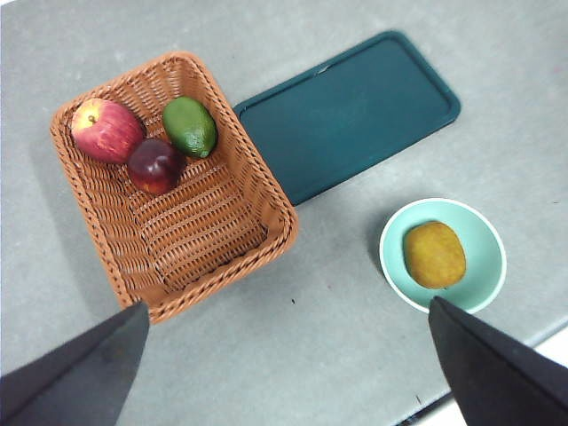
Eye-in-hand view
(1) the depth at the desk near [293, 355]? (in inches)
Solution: About 16.9in
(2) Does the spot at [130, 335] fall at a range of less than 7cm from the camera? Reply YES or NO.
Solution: NO
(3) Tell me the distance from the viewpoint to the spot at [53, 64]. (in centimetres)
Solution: About 59.3cm
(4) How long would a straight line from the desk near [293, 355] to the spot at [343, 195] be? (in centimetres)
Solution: About 19.4cm
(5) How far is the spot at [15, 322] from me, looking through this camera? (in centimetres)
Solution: About 46.2cm
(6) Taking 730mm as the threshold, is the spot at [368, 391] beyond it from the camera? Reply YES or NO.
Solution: NO
